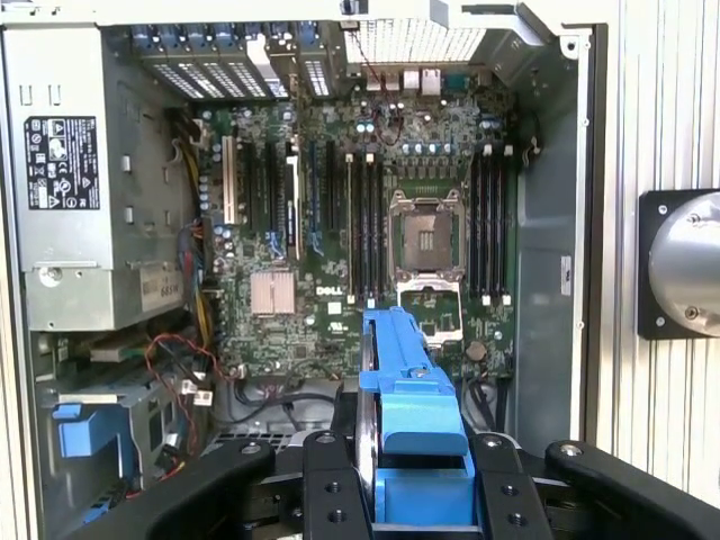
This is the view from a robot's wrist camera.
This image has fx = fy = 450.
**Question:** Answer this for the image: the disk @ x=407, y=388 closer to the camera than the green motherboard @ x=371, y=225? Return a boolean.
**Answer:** True

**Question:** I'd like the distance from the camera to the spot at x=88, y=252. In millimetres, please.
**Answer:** 313 mm.

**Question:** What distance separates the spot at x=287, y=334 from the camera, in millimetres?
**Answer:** 466 mm.

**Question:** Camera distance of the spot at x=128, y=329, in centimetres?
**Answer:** 42.0 cm.

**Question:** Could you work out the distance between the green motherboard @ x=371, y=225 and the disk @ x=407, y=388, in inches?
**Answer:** 13.6 in.

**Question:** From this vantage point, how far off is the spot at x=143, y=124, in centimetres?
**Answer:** 35.7 cm.

